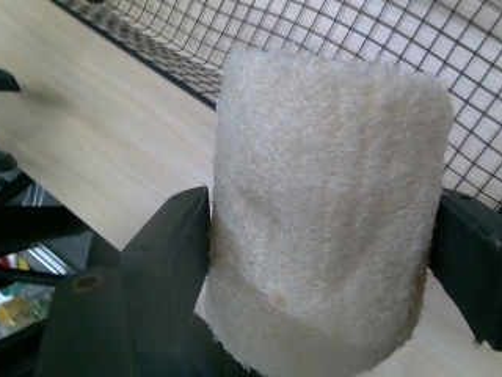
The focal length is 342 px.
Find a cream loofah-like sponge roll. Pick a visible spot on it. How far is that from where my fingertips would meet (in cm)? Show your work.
Where the fingertips would meet: pixel (313, 207), depth: about 11.2 cm
Cream loofah-like sponge roll: pixel (323, 206), depth: about 7.1 cm
Ahead = object depth - fingertip depth = 7.1 - 11.2 = -4.1 cm
Right of the fingertips: about -0.1 cm
Down from the fingertips: about -0.3 cm
Total distance = sqrt(ahead^2 + right^2 + down^2) = sqrt((-4.1)^2 + (-0.1)^2 + (-0.3)^2) = 4.1 cm
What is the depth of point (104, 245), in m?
0.555
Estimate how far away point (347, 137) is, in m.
0.067
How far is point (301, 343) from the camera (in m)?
0.080
